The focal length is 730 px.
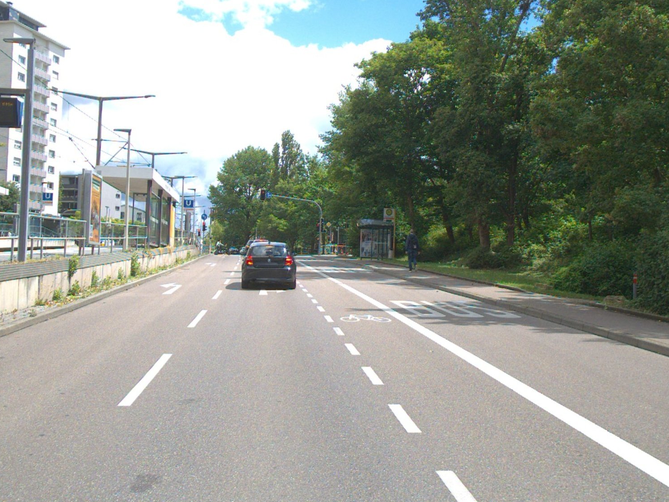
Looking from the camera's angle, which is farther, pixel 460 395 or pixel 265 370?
pixel 265 370

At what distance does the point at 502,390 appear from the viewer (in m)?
7.61

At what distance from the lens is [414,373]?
854 cm

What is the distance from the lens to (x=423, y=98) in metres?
45.3

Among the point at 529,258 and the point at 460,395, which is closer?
the point at 460,395

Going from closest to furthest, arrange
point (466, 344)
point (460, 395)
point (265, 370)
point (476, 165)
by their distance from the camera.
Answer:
point (460, 395)
point (265, 370)
point (466, 344)
point (476, 165)

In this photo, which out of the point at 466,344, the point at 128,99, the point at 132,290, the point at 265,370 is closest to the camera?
the point at 265,370

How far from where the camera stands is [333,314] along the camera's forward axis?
15.2 metres

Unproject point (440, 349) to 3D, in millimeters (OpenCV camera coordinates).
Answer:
(1517, 1342, 10441)

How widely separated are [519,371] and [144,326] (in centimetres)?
677

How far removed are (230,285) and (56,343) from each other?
45.3 feet

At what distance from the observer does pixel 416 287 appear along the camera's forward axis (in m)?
24.5

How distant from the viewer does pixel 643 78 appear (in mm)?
17258

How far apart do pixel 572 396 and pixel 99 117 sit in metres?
42.1

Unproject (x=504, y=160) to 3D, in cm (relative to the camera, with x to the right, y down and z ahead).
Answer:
(806, -408, 3460)

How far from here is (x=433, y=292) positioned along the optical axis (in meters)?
22.3

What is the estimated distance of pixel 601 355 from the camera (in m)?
10.1

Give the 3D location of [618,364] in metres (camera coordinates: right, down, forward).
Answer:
(3.62, 1.38, 9.39)

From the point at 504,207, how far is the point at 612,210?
18.5 metres

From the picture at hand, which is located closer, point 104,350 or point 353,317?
point 104,350

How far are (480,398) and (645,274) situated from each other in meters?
9.34

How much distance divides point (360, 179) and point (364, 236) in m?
6.53

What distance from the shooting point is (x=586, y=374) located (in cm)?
867
